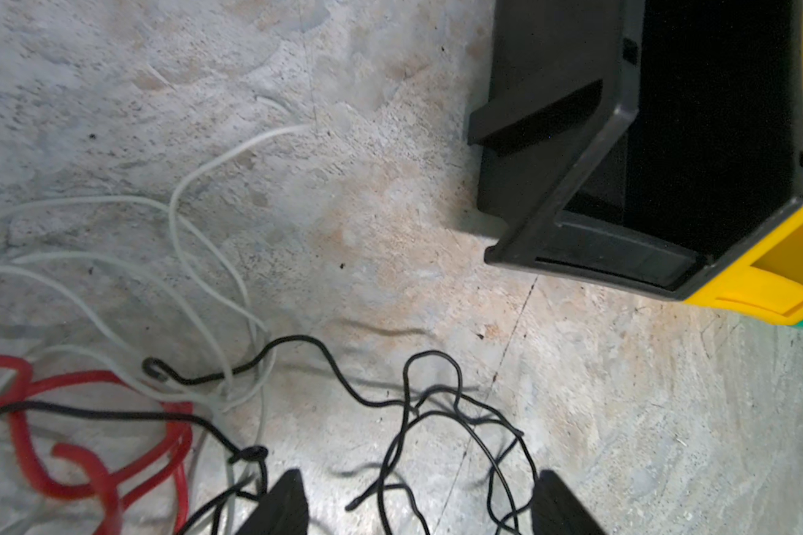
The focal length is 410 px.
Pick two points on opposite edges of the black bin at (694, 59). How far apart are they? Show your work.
True size ~ 12.9 cm
Edges: (490, 86), (802, 86)
Size in the image = 802 - 490 = 312 px
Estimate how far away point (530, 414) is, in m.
0.195
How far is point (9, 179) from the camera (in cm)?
11.2
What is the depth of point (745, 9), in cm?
19.2
